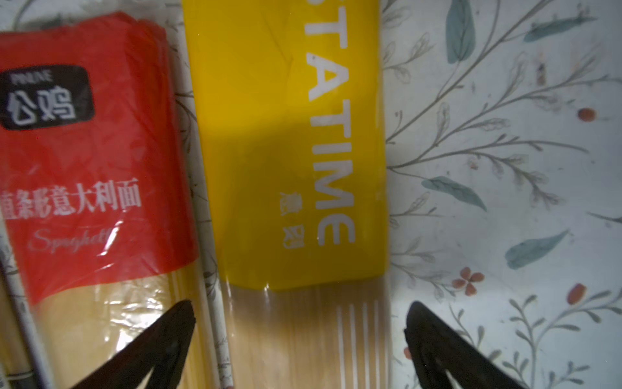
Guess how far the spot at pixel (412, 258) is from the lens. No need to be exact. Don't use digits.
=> Twelve centimetres
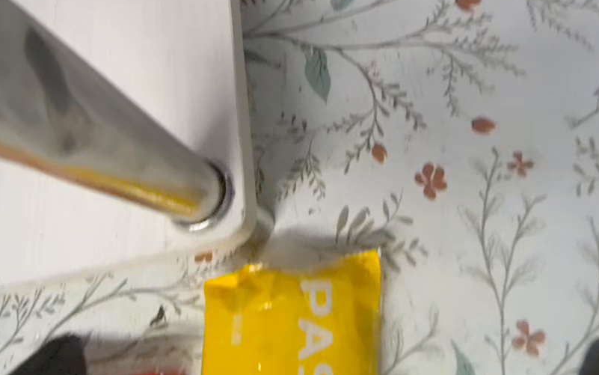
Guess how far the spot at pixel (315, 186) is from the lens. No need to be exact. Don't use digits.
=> Twenty-eight centimetres
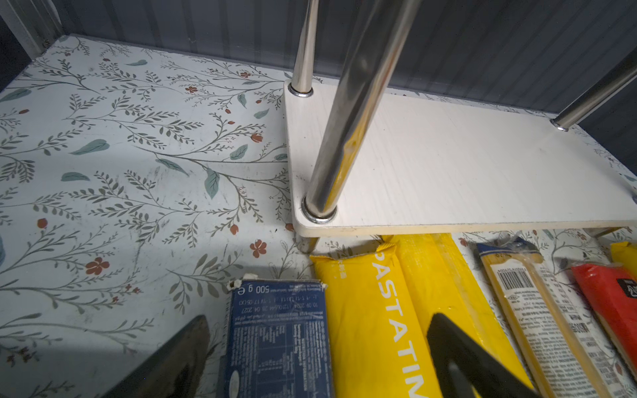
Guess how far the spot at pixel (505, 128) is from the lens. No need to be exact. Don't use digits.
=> Thirty-three centimetres
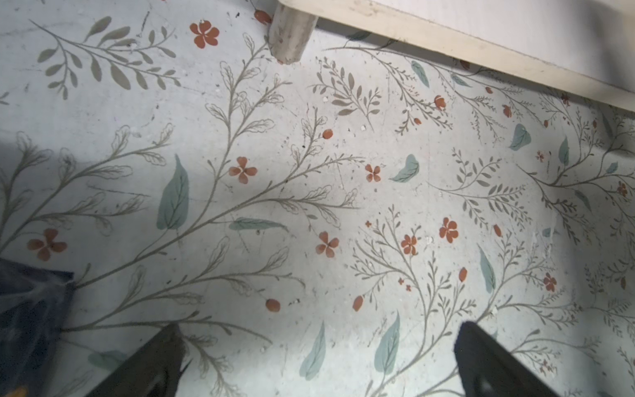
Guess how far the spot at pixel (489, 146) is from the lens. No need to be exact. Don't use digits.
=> Twenty-three centimetres
